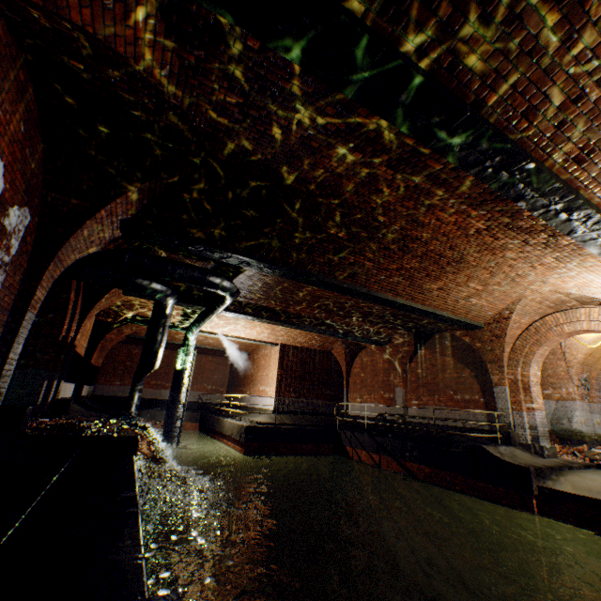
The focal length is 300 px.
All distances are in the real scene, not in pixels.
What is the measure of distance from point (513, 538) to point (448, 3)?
11590 mm

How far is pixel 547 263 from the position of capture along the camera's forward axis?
714 centimetres

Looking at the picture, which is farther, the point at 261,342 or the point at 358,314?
the point at 261,342

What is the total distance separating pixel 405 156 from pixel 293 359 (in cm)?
1503

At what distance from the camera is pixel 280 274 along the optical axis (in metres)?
7.99

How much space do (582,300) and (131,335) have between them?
21529 millimetres

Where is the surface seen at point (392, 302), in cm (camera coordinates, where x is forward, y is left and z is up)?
(943, -287, -7)

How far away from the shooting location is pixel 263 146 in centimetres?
459

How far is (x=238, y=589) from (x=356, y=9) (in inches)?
585

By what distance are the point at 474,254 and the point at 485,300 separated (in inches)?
130

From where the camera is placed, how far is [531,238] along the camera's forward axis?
239 inches

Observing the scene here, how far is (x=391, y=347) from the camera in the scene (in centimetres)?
1550

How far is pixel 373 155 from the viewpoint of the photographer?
14.4 ft

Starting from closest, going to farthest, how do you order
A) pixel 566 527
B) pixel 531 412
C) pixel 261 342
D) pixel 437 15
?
pixel 437 15 < pixel 566 527 < pixel 531 412 < pixel 261 342

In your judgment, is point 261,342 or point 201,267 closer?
point 201,267

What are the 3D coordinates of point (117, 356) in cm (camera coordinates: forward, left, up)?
(2231, 1356, -415)

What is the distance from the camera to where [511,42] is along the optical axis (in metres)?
2.94

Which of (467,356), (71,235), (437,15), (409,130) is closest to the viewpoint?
(437,15)

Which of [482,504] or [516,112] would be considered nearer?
[516,112]

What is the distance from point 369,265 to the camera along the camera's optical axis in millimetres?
7855

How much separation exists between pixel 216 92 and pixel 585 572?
1225 centimetres

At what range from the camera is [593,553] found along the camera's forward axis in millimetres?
6973

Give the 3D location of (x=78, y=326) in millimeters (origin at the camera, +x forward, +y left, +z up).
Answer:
(9359, 6917, -804)
